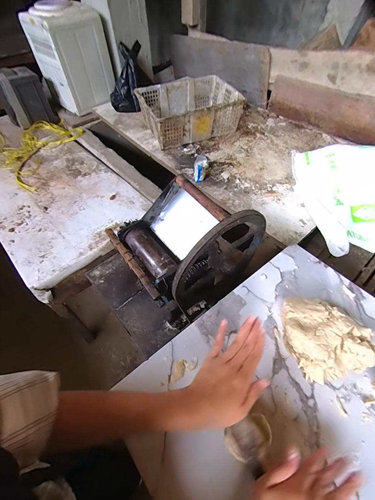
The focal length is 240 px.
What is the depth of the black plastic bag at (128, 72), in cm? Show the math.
Endpoints: (122, 41), (120, 112)
Actual span: about 39.5 cm
Span in pixels = sqrt((122 - 120)^2 + (112 - 41)^2) = 71 px
Distance = focal length * actual span / span in pixels = 240 * 39.5 / 71 = 133.5 cm
